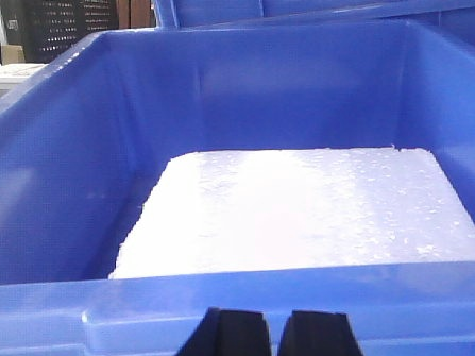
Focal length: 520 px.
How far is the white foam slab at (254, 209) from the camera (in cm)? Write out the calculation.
True size ~ 24.7 cm
Edge pixels: (139, 216), (460, 199)
Size in pixels = sqrt((460 - 139)**2 + (216 - 199)**2) = 321 px
Depth = focal length * true size / size in pixels = 520 * 24.7 / 321 = 40.0 cm
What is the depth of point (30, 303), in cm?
16.9
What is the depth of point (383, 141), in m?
0.61
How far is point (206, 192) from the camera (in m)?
0.44
